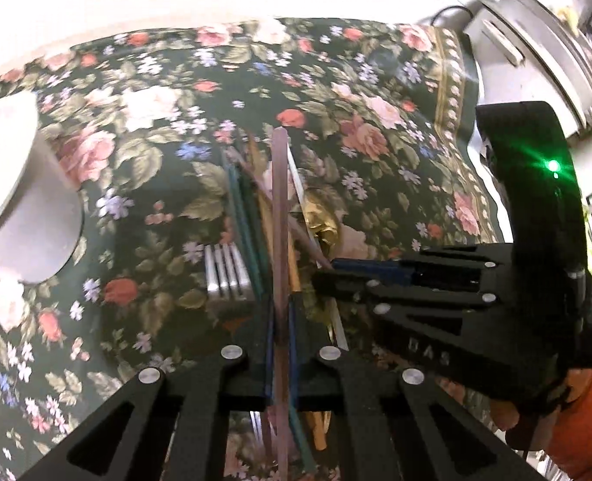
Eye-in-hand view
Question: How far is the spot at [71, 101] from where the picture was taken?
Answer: 16.0 cm

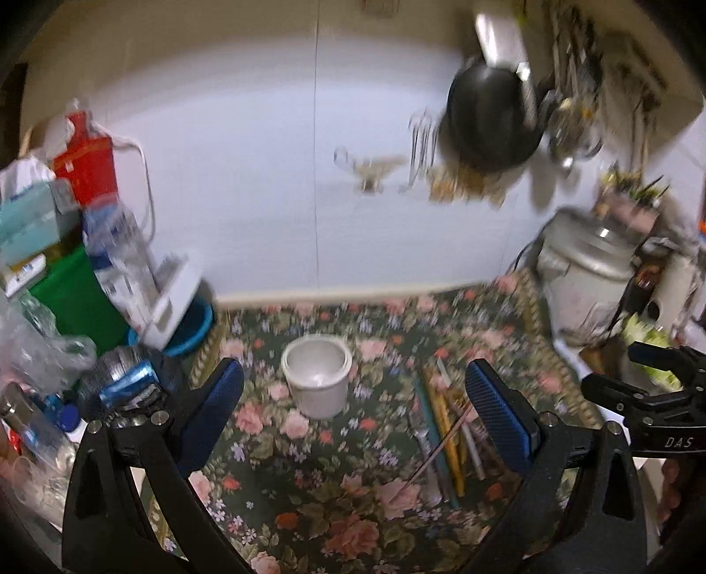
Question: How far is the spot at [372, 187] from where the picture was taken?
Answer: 47.2 cm

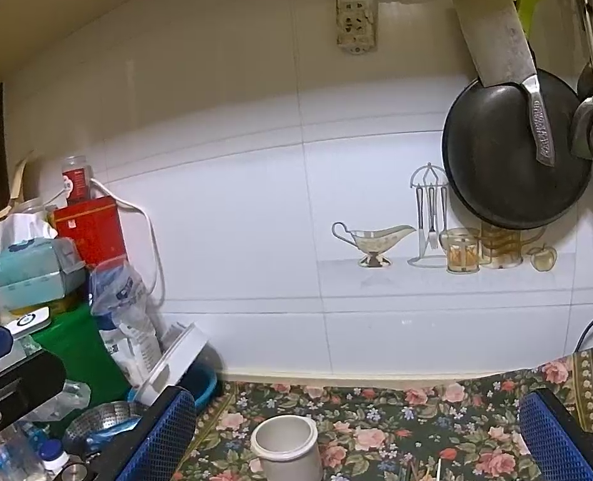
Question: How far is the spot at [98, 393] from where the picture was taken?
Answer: 61.3 cm

